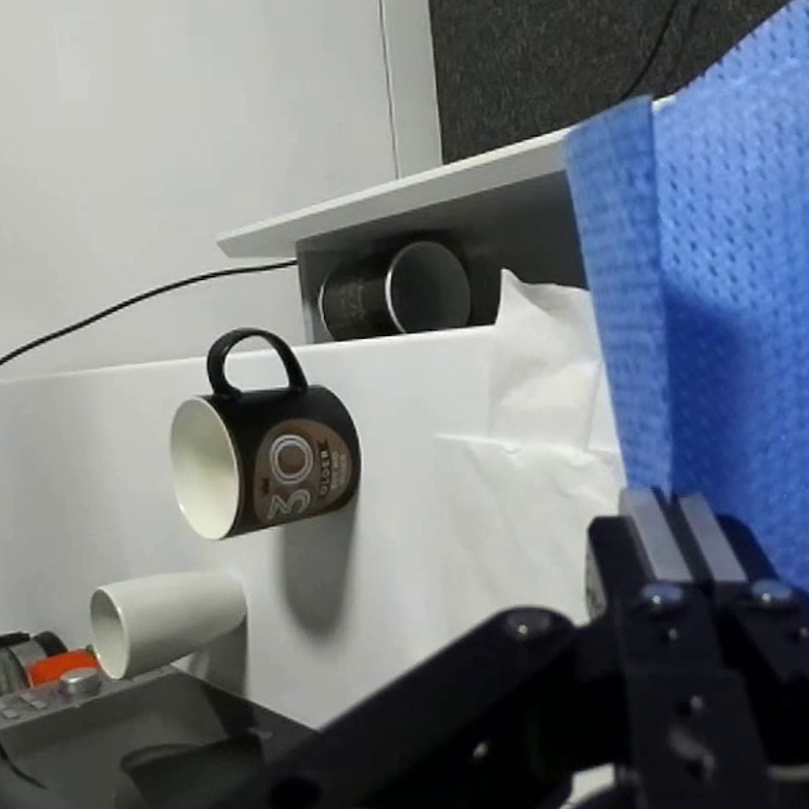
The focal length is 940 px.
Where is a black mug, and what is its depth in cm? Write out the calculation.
Location: (267, 444)
Edges: (171, 448), (344, 405)
Size in the image = sqrt((344 - 171)**2 + (448 - 405)**2) = 178 px
Physical size ~ 11.2 cm
Distance from the camera = focal length * physical size / size in the image = 940 * 11.2 / 178 = 59.1 cm
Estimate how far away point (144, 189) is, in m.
1.39
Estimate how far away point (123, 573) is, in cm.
91.1
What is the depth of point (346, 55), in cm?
166.3
